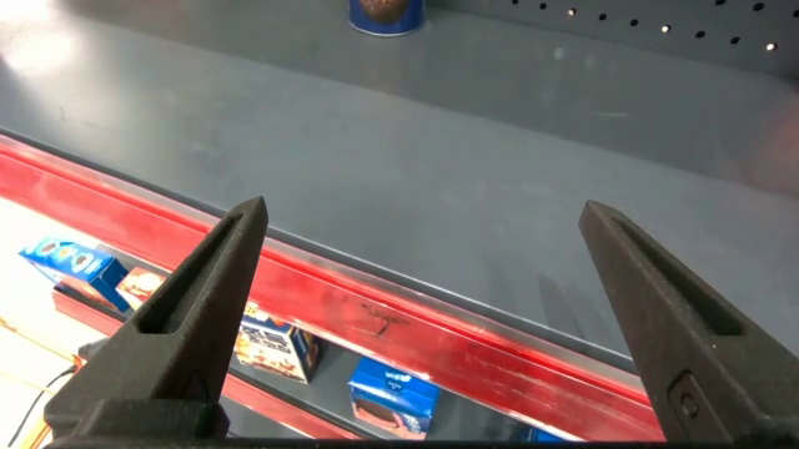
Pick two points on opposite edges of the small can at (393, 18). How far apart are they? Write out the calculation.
Real size ≈ 6.8 cm
Edges: (350, 18), (423, 18)
Size in the image = 423 − 350 = 73 px
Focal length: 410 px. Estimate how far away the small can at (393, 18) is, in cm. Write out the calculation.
Distance from the camera = focal length × real size ÷ size in the image = 410 × 6.8 ÷ 73 = 38.2 cm
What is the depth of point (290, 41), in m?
0.362
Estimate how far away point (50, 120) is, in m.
0.300
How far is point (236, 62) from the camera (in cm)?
34.4
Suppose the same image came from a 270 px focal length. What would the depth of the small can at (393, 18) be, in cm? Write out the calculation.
Distance from the camera = focal length × real size ÷ size in the image = 270 × 6.8 ÷ 73 = 25.2 cm
